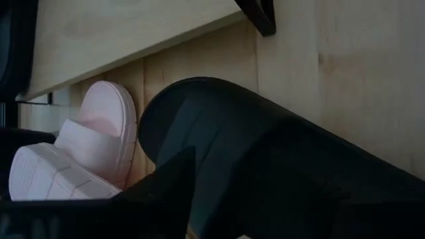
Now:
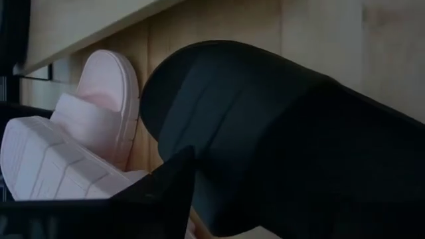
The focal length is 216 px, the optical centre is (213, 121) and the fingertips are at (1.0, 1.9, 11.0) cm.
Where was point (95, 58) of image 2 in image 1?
[96, 88]
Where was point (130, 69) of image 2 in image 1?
[128, 98]
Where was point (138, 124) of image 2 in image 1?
[136, 147]
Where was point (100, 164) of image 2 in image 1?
[103, 185]
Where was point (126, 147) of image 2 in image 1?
[125, 167]
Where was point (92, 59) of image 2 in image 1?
[93, 89]
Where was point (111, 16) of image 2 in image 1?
[112, 56]
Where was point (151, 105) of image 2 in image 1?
[149, 131]
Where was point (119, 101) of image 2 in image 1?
[118, 127]
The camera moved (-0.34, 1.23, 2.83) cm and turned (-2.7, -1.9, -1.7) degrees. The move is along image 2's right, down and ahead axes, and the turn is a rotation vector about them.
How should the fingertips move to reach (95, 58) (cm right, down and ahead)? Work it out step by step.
Same point in image 1: (96, 88)
Lens distortion: small
With the camera's turn undone = (96, 88) rotated by (2.7, 1.9, 1.7) degrees = (105, 75)
Disparity in y = 75 − 58 = 17 px
Pixels from centre = 75 − 121 = -46 px
Depth = (focal length × move down − pixels from centre × move ahead) / disparity = (216 × 1.23 − (-46) × 2.83) / 17 = (265.68 − (-130.18)) / 17 = 395.86 / 17 = 23.3 cm
Right of the camera ≈ -12.9 cm
Down from the camera ≈ -6.8 cm
From the fingertips = (right, down, depth) − fingertips = (-12.9, -6.8, 23.3) − (1.0, 1.9, 11.0) = (-13.9, -8.7, 12.3) cm
Would the fingertips close on that exact spot? no
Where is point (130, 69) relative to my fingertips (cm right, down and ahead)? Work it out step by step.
Same point in image 1: (128, 98)
Lens distortion: small
With the camera's turn undone = (128, 98) rotated by (2.7, 1.9, 1.7) degrees = (137, 86)
Disparity in y = 86 − 69 = 17 px
Pixels from centre = 86 − 121 = -35 px
Depth = (focal length × move down − pixels from centre × move ahead) / disparity = (216 × 1.23 − (-35) × 2.83) / 17 = (265.68 − (-99.05)) / 17 = 364.73 / 17 = 21.5 cm
Right of the camera = (x − centre x) × depth / focal length = (130 − 213) × 21.5 / 216 = -8.3 cm
Down from the camera = (y − centre y) × depth / focal length = (69 − 121) × 21.5 / 216 = -5.2 cm
From the fingertips = (right, down, depth) − fingertips = (-8.3, -5.2, 21.5) − (1.0, 1.9, 11.0) = (-9.3, -7.1, 10.5) cm
Would the fingertips close on that exact spot? no
